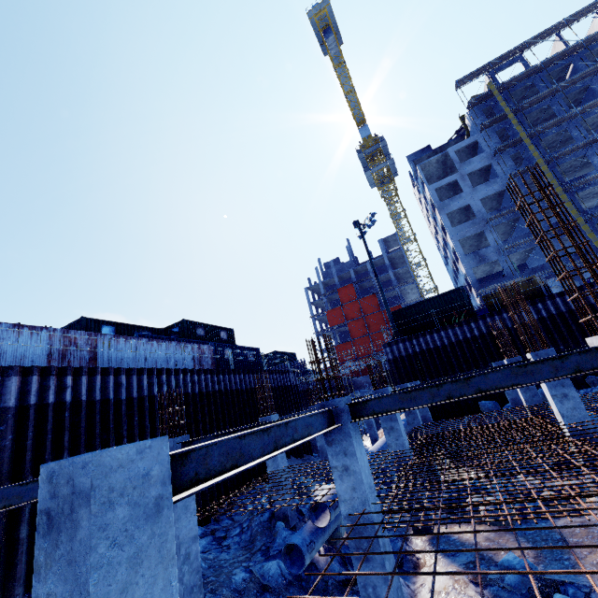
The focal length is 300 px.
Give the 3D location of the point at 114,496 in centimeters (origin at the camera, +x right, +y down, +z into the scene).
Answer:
(-122, 131, 198)

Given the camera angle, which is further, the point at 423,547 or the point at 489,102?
the point at 489,102

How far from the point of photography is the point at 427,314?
23531mm

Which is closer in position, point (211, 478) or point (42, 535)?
point (42, 535)

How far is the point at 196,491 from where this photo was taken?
8.78 ft

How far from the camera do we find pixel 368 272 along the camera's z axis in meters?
71.1

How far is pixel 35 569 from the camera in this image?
1958 millimetres

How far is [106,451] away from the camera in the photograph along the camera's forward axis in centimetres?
204

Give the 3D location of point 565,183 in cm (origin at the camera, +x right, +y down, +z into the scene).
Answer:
(2975, -1287, 3334)

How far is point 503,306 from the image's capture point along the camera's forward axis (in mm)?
21938

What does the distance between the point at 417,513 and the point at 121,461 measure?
10.5m

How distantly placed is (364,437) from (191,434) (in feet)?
67.3

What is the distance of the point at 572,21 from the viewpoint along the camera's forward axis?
118 feet

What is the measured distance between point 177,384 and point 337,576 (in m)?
10.1

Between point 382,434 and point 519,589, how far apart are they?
20.8 metres

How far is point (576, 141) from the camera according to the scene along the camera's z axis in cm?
3384

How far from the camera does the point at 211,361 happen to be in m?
20.8

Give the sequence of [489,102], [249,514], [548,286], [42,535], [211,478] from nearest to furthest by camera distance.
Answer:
1. [42,535]
2. [211,478]
3. [249,514]
4. [548,286]
5. [489,102]

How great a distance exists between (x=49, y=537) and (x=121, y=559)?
0.53 m

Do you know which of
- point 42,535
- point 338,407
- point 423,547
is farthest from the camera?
point 423,547

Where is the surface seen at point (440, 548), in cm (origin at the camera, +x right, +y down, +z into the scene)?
(395, 696, 835)

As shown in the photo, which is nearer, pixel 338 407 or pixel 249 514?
pixel 338 407

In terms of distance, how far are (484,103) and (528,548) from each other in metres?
50.8
